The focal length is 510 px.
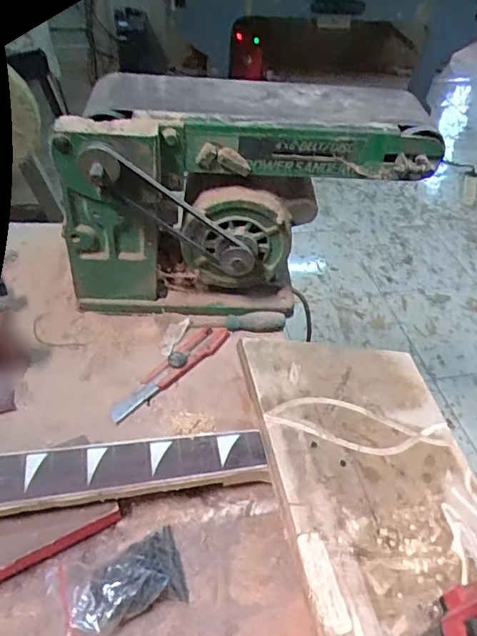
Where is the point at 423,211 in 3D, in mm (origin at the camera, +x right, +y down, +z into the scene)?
(805, -466, 2218)

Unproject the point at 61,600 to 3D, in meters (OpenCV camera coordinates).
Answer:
(-0.153, 0.244, 0.440)

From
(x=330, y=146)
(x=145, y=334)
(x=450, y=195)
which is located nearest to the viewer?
(x=330, y=146)

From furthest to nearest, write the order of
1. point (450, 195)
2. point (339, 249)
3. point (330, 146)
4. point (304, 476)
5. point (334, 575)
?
point (450, 195) → point (339, 249) → point (330, 146) → point (304, 476) → point (334, 575)

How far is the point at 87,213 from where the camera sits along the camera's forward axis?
0.594m

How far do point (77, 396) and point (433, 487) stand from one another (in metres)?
0.417

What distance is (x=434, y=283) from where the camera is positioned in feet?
6.143

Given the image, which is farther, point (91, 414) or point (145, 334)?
point (145, 334)

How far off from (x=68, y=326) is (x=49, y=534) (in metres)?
0.287

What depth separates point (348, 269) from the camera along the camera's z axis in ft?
6.133

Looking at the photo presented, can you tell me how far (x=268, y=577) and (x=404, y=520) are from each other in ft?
0.486

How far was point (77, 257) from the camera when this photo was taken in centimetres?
63.8

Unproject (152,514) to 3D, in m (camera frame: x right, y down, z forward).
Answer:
(-0.086, 0.197, 0.509)

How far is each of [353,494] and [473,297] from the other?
1.521m

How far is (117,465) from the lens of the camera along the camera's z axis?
487mm

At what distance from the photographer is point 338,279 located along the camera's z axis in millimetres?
1828

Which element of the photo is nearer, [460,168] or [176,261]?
[176,261]

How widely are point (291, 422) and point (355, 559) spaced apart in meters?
0.143

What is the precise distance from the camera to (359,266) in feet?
6.223

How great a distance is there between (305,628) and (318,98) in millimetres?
556

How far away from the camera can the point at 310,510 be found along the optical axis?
1.559ft

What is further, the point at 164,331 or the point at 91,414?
the point at 164,331

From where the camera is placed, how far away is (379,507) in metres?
0.510
